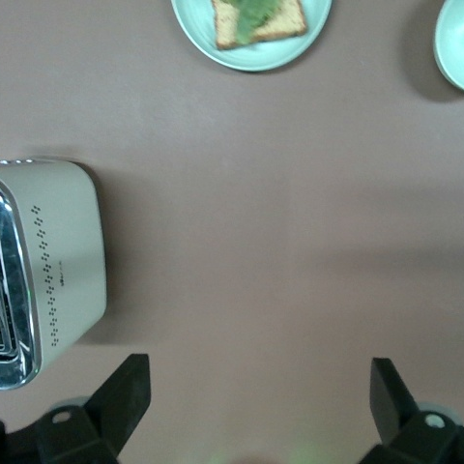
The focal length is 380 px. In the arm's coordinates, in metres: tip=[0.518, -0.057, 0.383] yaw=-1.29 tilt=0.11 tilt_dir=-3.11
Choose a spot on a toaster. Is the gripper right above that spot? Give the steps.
Toaster: pixel (40, 294)
Going straight down, the gripper lands at: (284, 226)
Gap right in the image ≈ -0.264 m
Gap up in the image ≈ -0.043 m
Image right, in the arm's axes = (cos(yaw), sin(yaw)) = (cos(-1.29), sin(-1.29)) = (0.277, -0.961)
Image up, in the arm's axes = (-sin(yaw), cos(yaw)) = (0.961, 0.277)
Move = gap right × image right + gap up × image up = -0.264 × (0.277, -0.961) + (-0.043) × (0.961, 0.277) = (-0.114, 0.242) m
Goal = tip + move = (0.518, -0.057) + (-0.114, 0.242) = (0.404, 0.185) m
Length of the move = √((-0.114)² + 0.242²) = 0.268 m
Lined up (within 0.02 m)? 0.268 ≥ 0.02, so no
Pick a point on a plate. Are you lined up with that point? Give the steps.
Plate: pixel (202, 38)
Going straight down, the gripper lands at: (284, 226)
Gap right in the image ≈ -0.099 m
Gap up in the image ≈ 0.249 m
Image right, in the arm's axes = (cos(yaw), sin(yaw)) = (cos(-1.29), sin(-1.29)) = (0.277, -0.961)
Image up, in the arm's axes = (-sin(yaw), cos(yaw)) = (0.961, 0.277)
Move = gap right × image right + gap up × image up = -0.099 × (0.277, -0.961) + 0.249 × (0.961, 0.277) = (0.212, 0.164) m
Goal = tip + move = (0.518, -0.057) + (0.212, 0.164) = (0.730, 0.107) m
Length of the move = √(0.212² + 0.164²) = 0.268 m
Lined up (within 0.02 m)? 0.268 ≥ 0.02, so no
